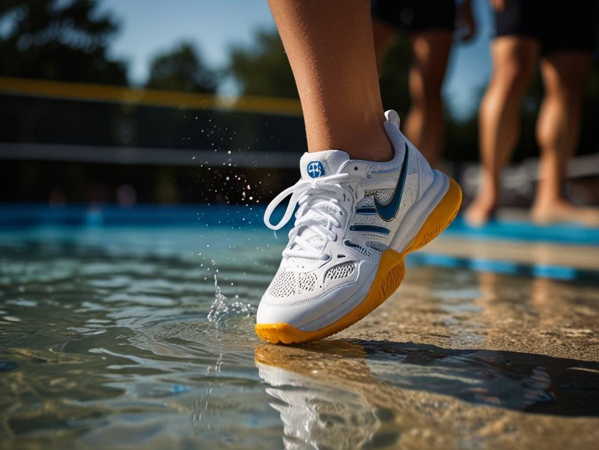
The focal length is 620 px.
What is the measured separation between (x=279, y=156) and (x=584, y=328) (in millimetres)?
9639

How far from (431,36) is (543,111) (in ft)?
2.80

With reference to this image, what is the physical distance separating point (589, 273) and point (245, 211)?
3741 millimetres

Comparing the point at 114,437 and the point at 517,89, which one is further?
the point at 517,89

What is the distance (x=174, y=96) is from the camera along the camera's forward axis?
11984 millimetres

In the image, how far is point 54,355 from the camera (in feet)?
2.71

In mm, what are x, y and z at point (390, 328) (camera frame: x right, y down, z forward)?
(162, 184, 1107)

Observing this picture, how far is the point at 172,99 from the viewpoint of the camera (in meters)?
12.0

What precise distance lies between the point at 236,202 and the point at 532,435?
81cm

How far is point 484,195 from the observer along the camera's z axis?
3.74 meters

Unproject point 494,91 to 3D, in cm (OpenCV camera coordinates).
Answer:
(104, -71, 333)

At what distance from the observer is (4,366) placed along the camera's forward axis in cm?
77

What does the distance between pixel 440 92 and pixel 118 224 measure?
4011 millimetres

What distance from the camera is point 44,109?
31.3 ft

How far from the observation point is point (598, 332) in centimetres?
109

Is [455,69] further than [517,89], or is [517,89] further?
[455,69]

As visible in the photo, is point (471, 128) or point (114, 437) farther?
point (471, 128)

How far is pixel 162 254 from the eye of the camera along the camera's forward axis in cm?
285

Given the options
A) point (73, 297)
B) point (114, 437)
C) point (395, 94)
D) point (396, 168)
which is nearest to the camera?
point (114, 437)

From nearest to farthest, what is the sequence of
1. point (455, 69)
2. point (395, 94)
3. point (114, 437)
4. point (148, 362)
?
point (114, 437) → point (148, 362) → point (455, 69) → point (395, 94)

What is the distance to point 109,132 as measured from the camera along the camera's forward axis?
396 inches

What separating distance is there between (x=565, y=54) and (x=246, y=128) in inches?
359

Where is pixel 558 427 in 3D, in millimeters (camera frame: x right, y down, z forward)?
(244, 191, 588)
